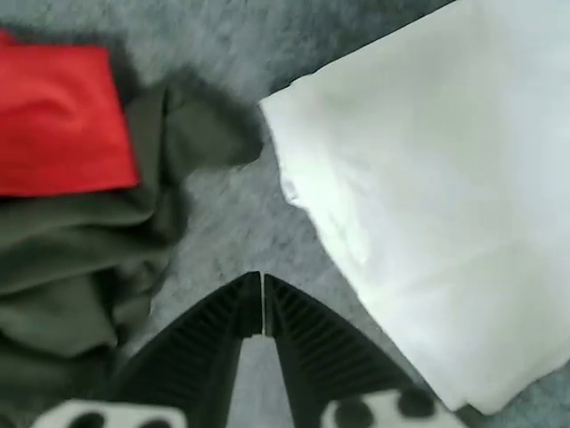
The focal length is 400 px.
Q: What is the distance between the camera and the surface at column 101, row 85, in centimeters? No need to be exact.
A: Roughly 20 centimeters from the viewpoint.
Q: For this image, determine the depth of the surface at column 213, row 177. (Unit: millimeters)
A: Around 232 millimeters.
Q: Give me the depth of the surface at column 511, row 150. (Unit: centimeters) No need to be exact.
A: 21 centimeters.
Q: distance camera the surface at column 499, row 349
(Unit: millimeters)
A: I'd estimate 236 millimeters.
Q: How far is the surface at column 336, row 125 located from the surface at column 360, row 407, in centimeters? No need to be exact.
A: I'd say 16 centimeters.
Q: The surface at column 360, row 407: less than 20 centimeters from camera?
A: yes
